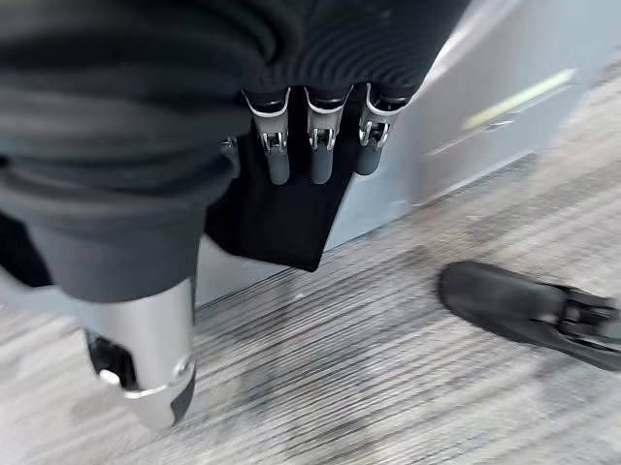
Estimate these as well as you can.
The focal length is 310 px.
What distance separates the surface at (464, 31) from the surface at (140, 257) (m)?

The 3D distance between the surface at (464, 31) and the surface at (140, 257) comes to 0.178 metres.

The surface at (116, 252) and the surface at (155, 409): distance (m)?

From the surface at (116, 252) to the surface at (155, 409) it is 0.072 metres.

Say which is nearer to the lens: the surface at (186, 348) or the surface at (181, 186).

Checking the surface at (186, 348) against the surface at (181, 186), the one with less depth is the surface at (181, 186).

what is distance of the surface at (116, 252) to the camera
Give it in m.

The distance from the camera to the surface at (116, 252) comes out to 0.063 metres.

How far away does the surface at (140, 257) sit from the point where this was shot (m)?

Looking through the camera, the surface at (140, 257) is about 0.065 metres away.

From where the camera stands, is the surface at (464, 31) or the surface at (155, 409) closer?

Comparing the surface at (464, 31) with the surface at (155, 409), the nearer to the camera is the surface at (155, 409).

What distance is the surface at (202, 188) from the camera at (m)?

The camera is separated from the surface at (202, 188) by 0.065 metres.

